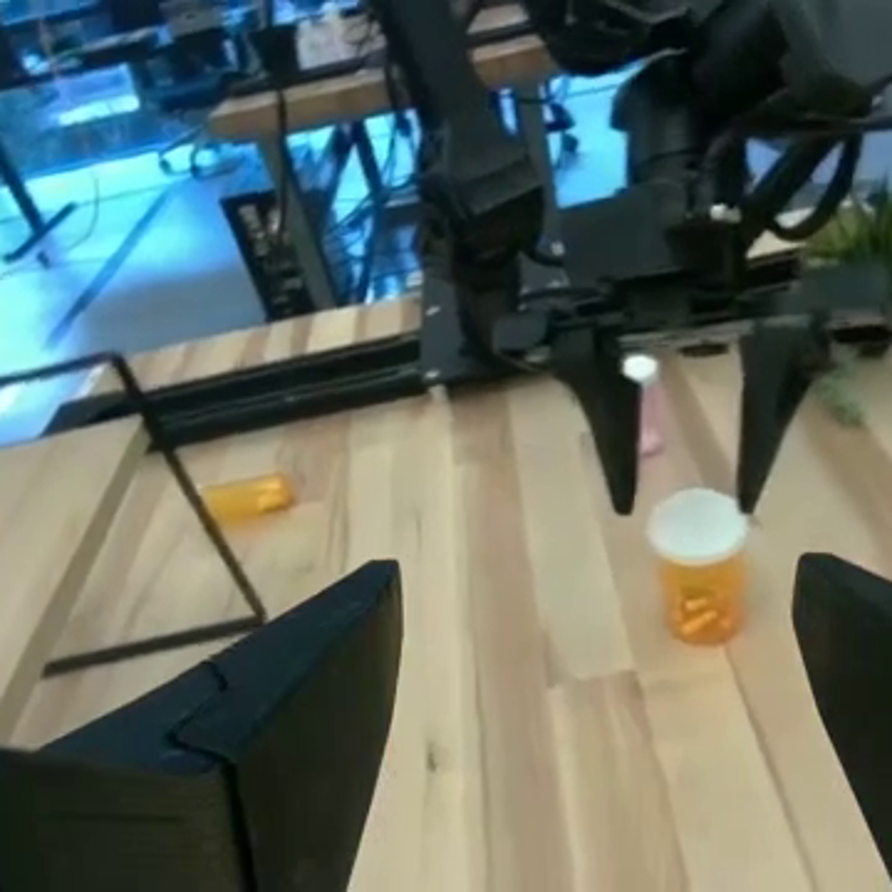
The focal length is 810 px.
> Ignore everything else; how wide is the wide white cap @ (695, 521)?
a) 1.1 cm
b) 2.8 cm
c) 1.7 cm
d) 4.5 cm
d)
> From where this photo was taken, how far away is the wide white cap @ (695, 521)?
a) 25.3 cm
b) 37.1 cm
b)
